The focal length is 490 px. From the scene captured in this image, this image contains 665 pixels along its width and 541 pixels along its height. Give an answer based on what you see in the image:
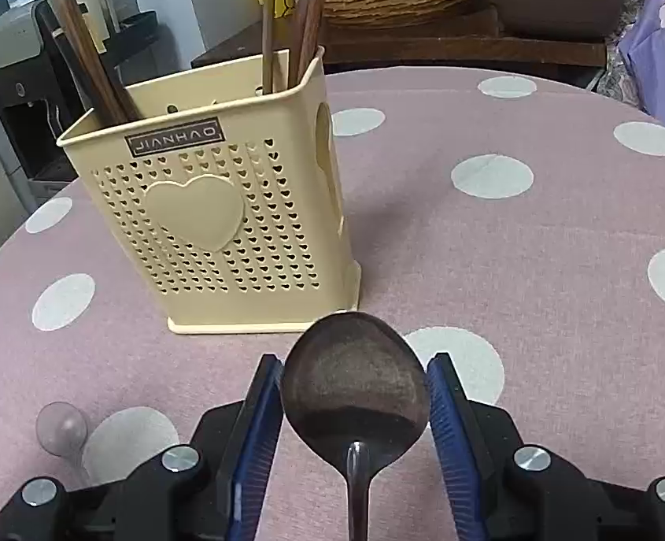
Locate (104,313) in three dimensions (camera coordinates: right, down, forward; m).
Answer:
(-0.183, 0.036, 0.357)

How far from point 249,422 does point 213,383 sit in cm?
20.5

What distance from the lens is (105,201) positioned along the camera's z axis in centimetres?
25.0

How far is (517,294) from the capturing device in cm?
28.9

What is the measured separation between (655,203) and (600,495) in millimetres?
343

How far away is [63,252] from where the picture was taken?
442mm

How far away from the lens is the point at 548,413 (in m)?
0.225

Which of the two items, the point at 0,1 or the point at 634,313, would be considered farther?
the point at 0,1

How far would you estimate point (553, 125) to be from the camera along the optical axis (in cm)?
43.4

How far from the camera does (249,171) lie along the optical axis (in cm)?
22.4

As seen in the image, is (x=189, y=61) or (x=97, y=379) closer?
(x=97, y=379)

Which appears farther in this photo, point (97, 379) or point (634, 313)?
point (97, 379)

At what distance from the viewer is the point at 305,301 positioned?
0.946 feet

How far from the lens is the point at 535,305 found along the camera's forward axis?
10.98 inches

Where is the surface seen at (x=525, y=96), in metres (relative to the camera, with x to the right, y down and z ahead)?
(0.218, -0.196, 0.493)

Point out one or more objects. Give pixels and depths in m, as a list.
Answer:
- pink spoon (61, 427): 0.277 m
- pink dotted table (591, 249): 0.302 m
- metal spoon (355, 414): 0.114 m

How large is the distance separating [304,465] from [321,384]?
0.139m

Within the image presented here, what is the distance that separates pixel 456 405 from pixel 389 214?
288mm
